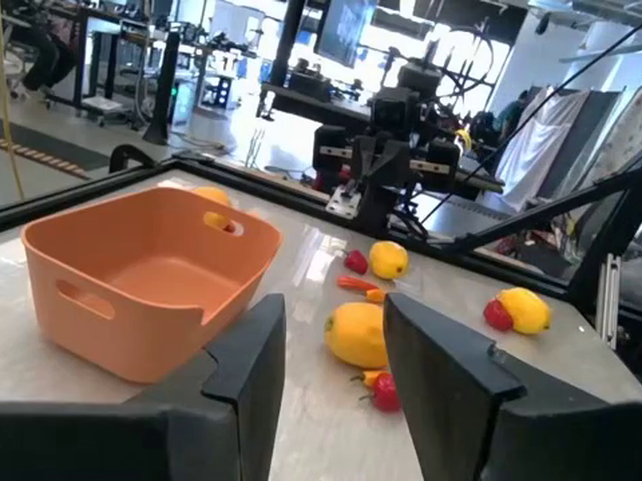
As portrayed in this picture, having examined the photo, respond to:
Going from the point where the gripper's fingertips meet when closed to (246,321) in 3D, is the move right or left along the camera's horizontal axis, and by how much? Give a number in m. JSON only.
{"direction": "left", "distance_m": 0.018}

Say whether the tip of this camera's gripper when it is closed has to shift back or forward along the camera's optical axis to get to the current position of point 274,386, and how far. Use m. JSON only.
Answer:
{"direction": "back", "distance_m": 0.024}

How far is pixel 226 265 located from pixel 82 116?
4.52 m

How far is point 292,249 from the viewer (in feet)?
1.96

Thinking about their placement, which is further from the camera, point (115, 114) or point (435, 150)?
point (115, 114)

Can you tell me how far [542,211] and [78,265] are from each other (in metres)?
0.66

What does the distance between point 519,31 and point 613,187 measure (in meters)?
4.14

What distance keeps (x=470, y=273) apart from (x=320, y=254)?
274 millimetres

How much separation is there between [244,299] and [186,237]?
11.5 cm

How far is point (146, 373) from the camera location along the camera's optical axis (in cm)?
28.6

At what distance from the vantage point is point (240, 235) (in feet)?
1.45

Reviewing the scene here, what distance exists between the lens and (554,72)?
4179 mm

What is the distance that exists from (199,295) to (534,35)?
15.423ft

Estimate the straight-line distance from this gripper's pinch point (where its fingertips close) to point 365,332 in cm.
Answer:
27.5

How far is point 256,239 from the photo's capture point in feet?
1.44

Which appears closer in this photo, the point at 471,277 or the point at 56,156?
the point at 471,277

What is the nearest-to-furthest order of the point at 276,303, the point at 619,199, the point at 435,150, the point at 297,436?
1. the point at 276,303
2. the point at 297,436
3. the point at 435,150
4. the point at 619,199

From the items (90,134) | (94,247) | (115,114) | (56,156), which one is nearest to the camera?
(94,247)

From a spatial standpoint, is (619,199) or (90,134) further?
(90,134)

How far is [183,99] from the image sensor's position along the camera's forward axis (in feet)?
14.94

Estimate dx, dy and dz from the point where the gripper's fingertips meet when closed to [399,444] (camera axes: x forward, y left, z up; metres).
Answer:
(0.217, -0.055, -0.133)

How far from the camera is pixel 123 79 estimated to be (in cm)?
451.0

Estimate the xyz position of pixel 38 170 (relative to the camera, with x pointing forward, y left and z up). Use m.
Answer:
(2.678, 1.828, 0.453)

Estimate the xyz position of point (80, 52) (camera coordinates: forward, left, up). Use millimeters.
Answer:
(3954, 2274, 1779)

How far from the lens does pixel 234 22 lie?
4.02m

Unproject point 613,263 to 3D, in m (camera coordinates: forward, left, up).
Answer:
(0.693, -0.451, -0.037)

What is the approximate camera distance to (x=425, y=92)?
0.60 meters
